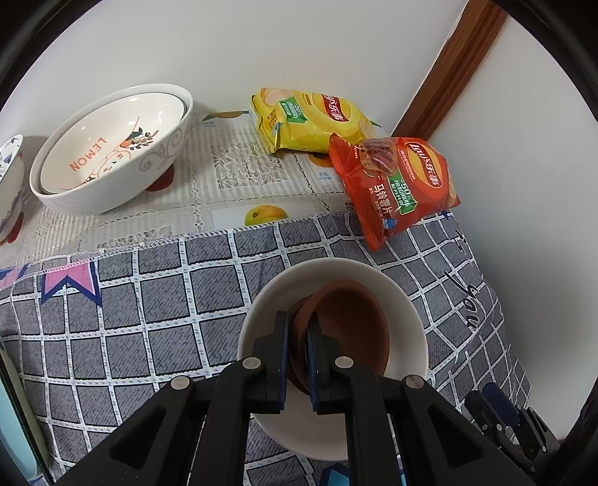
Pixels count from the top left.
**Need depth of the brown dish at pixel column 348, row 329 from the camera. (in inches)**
5.4

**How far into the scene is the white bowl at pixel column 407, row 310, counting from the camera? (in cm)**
14.3

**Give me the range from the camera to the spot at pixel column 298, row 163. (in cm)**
25.9

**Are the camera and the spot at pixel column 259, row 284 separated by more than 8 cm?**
yes

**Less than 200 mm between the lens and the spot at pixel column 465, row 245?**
no

